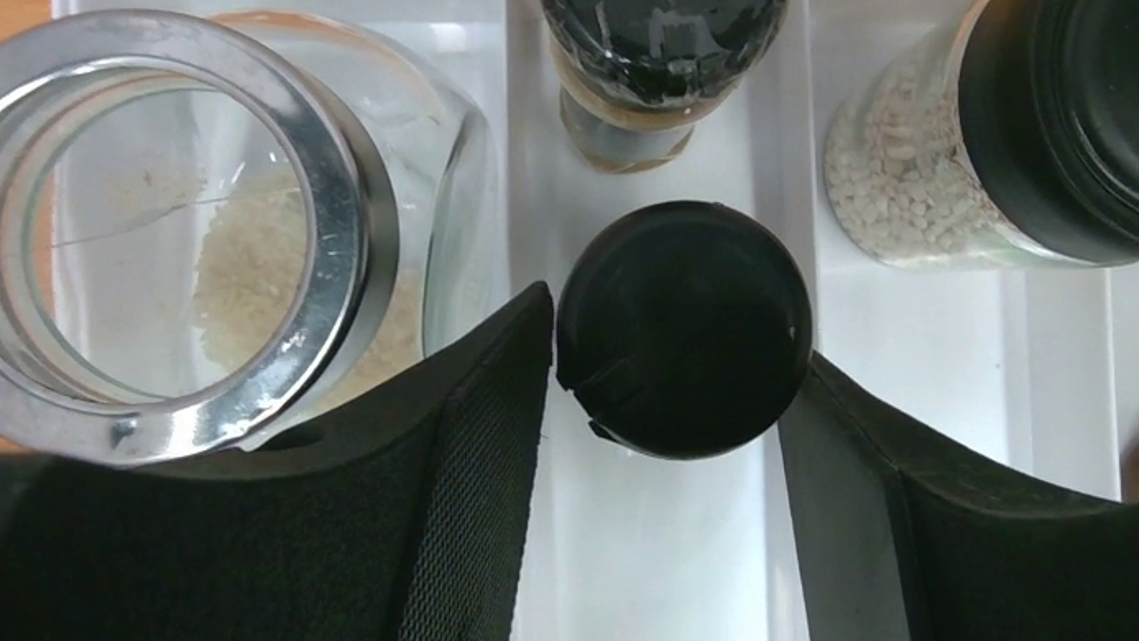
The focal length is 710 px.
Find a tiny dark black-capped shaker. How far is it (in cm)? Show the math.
Position in the image: (684, 318)
Opposite edges: (684, 202), (684, 457)
Size in pixels = 457 − 202 = 255 px
Real size ≈ 4.4 cm
Distance from the camera = focal length × real size / size in pixels = 710 × 4.4 / 255 = 12.3 cm
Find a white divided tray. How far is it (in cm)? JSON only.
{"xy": [1046, 362], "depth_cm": 21.7}
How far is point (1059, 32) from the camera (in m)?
0.115
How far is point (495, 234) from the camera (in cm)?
19.6
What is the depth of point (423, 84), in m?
0.146
